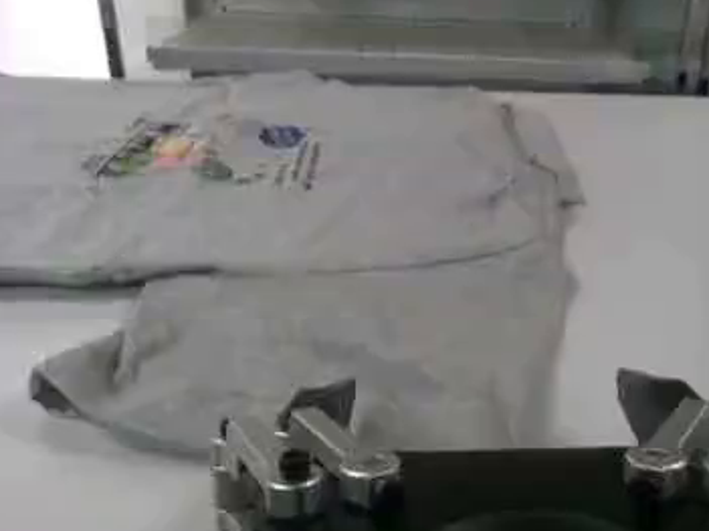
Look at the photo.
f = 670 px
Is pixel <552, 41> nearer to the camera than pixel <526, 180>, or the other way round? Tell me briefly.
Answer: The closer one is pixel <526, 180>.
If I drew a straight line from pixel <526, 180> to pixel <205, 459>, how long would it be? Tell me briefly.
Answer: Looks like 0.296 m.
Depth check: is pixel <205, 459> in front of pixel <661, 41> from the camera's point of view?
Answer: Yes.
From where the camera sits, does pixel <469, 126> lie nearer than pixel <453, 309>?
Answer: No.
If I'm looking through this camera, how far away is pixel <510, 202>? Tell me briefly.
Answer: Roughly 0.409 m from the viewpoint.
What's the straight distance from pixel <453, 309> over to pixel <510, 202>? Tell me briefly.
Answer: It comes to 0.137 m.
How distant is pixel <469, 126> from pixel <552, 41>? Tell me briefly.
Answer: The distance is about 0.904 m.
